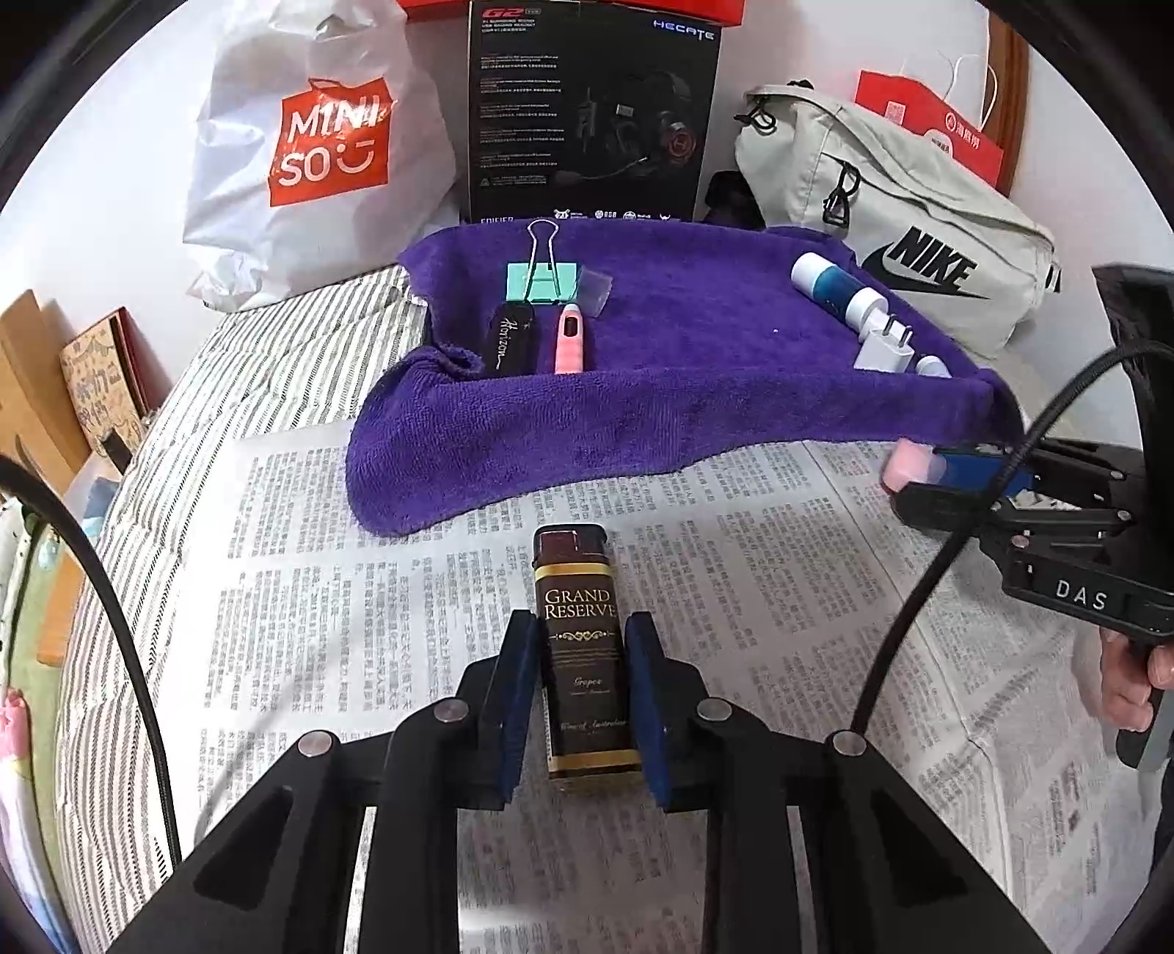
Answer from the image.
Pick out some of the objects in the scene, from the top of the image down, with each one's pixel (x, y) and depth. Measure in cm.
- teal binder clip: [534, 282]; 24.3 cm
- blue white tube: [830, 287]; 26.2 cm
- purple towel: [703, 344]; 22.8 cm
- white power adapter: [886, 350]; 20.5 cm
- pink pen: [569, 357]; 18.5 cm

